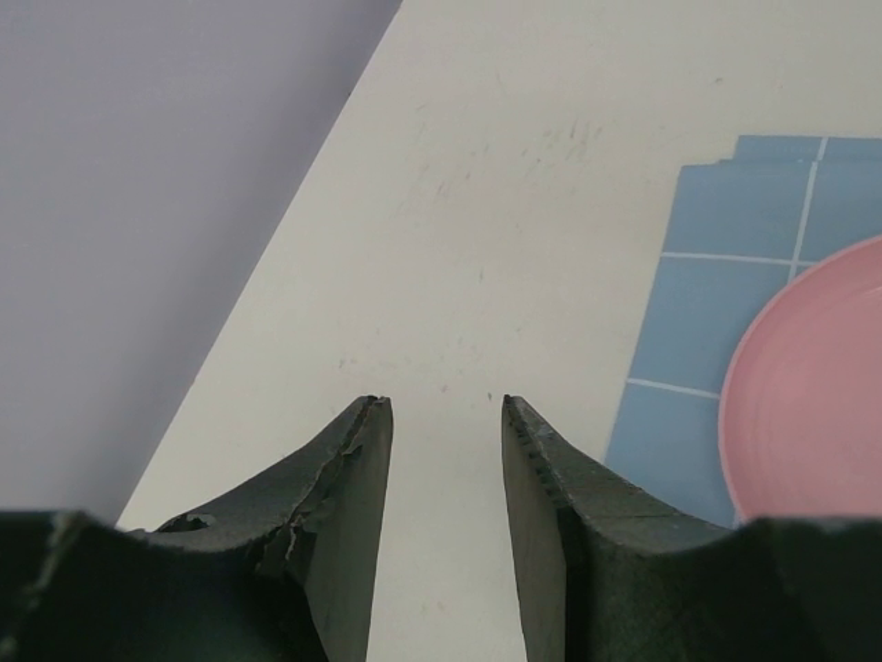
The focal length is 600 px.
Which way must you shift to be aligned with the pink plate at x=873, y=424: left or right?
right
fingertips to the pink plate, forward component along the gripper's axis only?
6.6 centimetres
